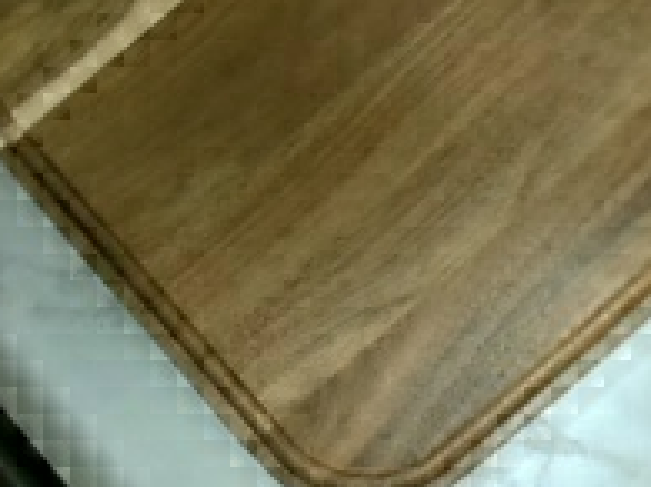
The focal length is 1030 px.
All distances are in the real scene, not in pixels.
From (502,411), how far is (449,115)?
122mm

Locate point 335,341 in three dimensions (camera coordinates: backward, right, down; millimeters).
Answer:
(-417, 4, 40)

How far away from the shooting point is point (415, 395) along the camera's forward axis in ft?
1.348

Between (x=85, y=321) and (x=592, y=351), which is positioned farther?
(x=85, y=321)

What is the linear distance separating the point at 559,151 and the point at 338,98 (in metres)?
0.093

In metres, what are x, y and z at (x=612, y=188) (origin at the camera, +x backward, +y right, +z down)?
(-0.409, 0.116, -0.022)

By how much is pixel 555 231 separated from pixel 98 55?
203 mm

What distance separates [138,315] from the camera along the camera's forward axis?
426mm

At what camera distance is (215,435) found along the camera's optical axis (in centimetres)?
43.2

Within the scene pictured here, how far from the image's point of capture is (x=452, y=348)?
1.348 feet

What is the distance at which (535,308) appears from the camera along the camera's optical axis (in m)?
0.408

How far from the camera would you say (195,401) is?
1.424 ft

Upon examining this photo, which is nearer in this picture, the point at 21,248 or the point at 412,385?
the point at 412,385

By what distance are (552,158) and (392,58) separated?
0.078 meters

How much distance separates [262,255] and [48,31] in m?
0.130

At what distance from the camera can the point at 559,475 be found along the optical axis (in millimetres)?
417

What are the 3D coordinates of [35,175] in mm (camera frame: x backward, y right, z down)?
(-438, -119, -28)

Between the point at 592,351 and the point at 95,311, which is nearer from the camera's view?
the point at 592,351

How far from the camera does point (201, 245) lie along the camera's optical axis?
16.80 inches

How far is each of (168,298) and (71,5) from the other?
13.0 centimetres

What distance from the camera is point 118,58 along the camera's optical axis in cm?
43.6
